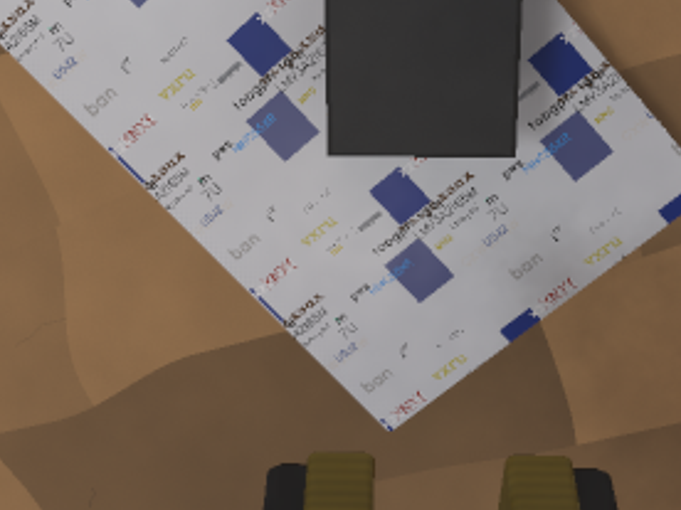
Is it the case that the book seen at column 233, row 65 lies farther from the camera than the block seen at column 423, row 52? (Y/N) Y
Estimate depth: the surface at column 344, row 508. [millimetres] 134 mm
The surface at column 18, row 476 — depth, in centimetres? 36 cm
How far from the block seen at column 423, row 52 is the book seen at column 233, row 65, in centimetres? 7 cm
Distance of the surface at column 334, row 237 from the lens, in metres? 0.29 m
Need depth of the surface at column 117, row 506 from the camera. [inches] 14 in
